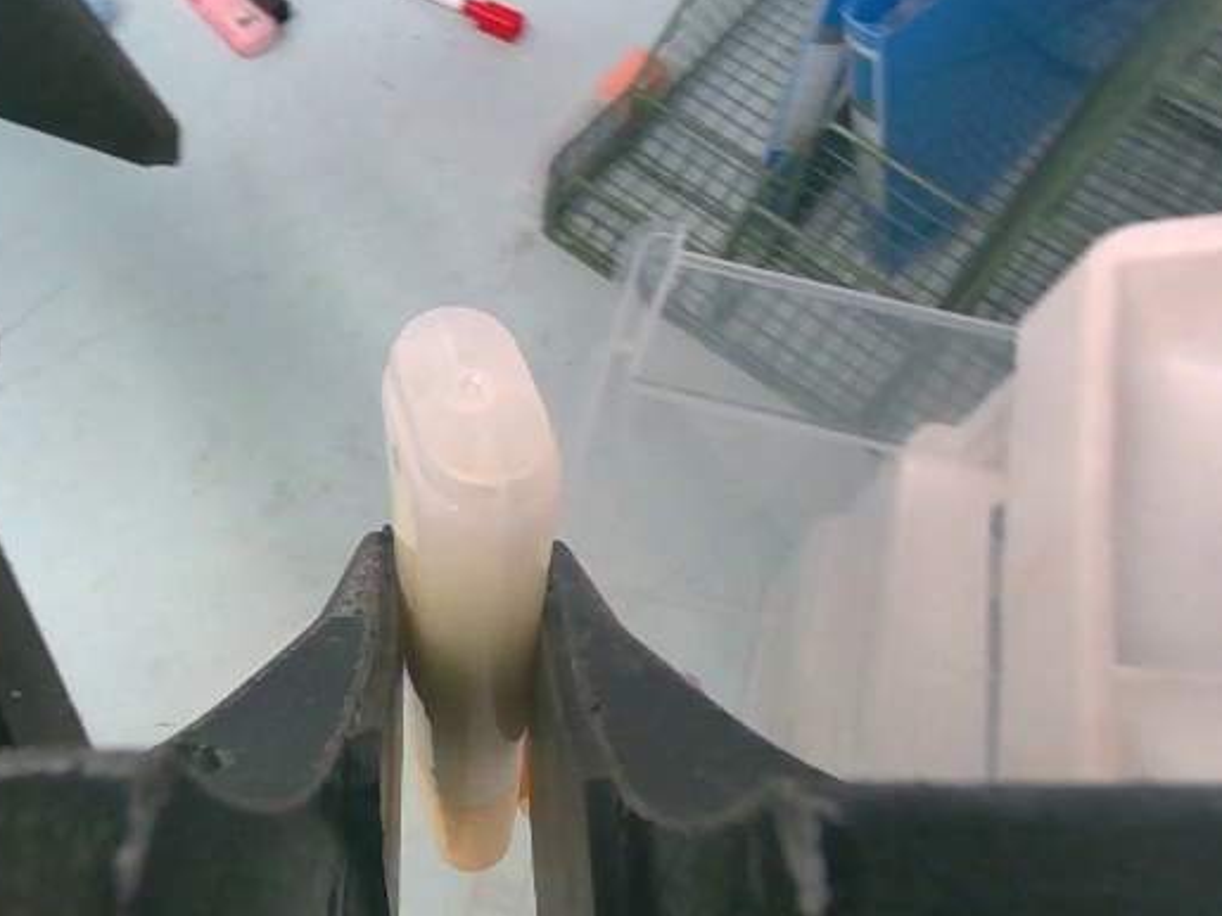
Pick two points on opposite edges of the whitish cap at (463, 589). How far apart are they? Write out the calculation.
True size ≈ 1.6 cm
Edge pixels: (402, 593), (544, 584)
Apparent size = √((544 - 402)² + (593 - 584)²) = 142 px
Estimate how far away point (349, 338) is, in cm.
46.1
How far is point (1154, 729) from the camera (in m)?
0.171
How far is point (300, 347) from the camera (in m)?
0.457
